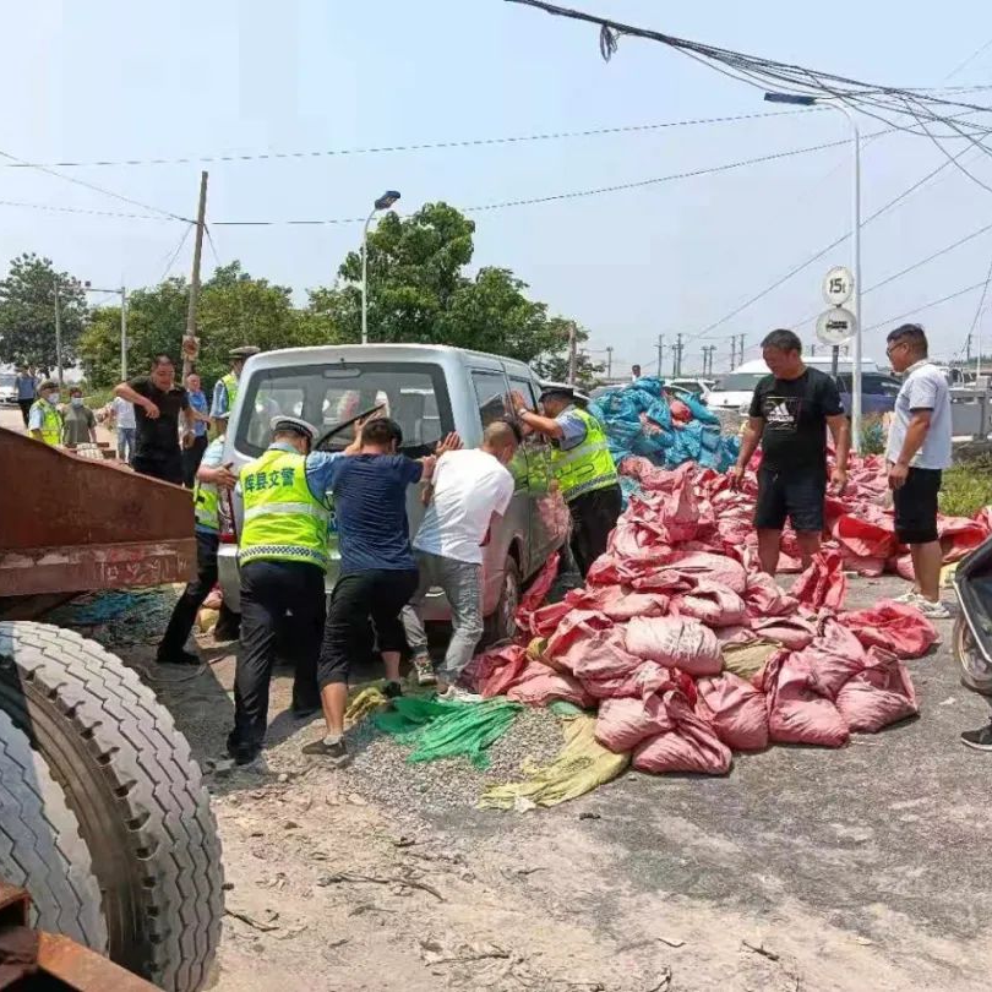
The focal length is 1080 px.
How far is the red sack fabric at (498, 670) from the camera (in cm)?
532.0
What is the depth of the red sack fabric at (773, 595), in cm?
552.0
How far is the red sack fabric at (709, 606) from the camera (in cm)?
521.1
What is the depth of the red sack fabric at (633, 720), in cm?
447.3
